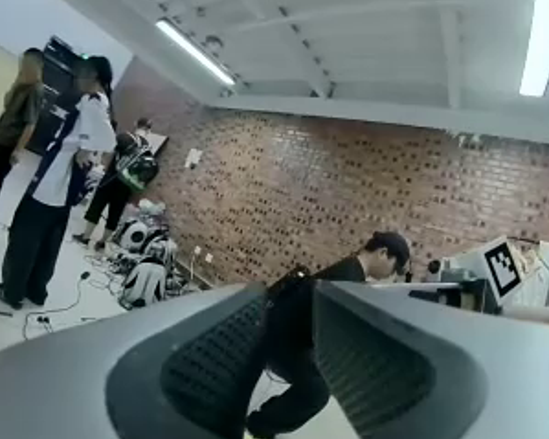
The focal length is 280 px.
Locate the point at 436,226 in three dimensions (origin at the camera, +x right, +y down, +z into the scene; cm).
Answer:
(139.2, 11.7, 223.9)

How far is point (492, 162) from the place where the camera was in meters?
2.021

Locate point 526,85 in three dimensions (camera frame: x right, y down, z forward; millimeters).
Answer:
(1726, -799, 1316)

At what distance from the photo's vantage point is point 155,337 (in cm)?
7.8

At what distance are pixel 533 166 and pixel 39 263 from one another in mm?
3731

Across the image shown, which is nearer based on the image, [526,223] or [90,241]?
[526,223]

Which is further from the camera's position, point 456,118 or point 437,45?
point 456,118

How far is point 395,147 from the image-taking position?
256.0 centimetres

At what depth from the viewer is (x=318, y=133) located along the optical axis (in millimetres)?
3108

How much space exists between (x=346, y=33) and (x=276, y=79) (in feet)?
5.165

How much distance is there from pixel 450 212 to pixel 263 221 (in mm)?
1968

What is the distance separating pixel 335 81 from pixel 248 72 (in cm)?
134.1

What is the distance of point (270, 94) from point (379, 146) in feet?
6.070

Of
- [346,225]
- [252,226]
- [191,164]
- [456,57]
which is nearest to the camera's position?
[456,57]

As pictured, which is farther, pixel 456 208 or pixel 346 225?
pixel 346 225

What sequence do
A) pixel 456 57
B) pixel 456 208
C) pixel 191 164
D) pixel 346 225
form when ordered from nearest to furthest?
pixel 456 57 → pixel 456 208 → pixel 346 225 → pixel 191 164

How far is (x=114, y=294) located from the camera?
7.477 ft

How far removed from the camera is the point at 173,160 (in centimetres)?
451.7

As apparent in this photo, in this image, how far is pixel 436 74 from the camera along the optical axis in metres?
2.179

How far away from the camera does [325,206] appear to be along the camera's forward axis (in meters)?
2.872

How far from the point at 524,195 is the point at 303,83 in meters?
2.829

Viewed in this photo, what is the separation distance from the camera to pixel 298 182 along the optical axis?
311.6 cm

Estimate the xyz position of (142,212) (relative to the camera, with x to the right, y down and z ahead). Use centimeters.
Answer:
(-201.2, -4.9, 408.5)
